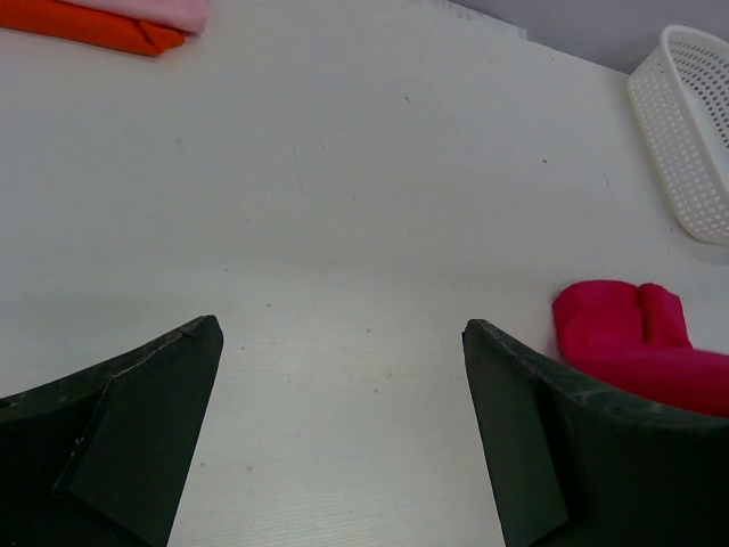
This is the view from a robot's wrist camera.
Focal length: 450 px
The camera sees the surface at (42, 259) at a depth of 338 mm.
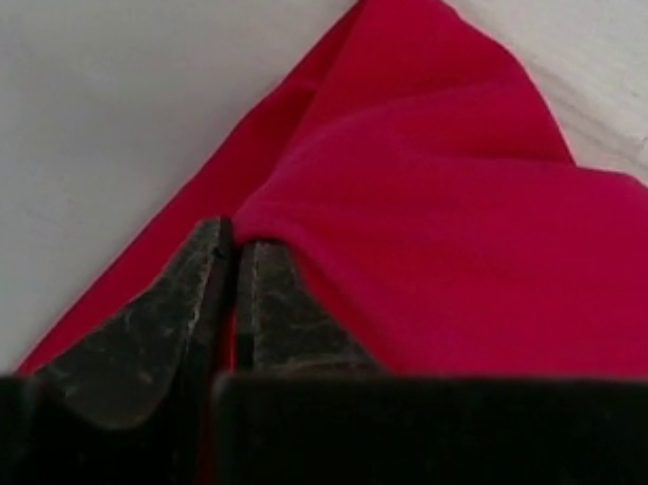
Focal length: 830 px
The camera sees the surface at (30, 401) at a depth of 40 mm.
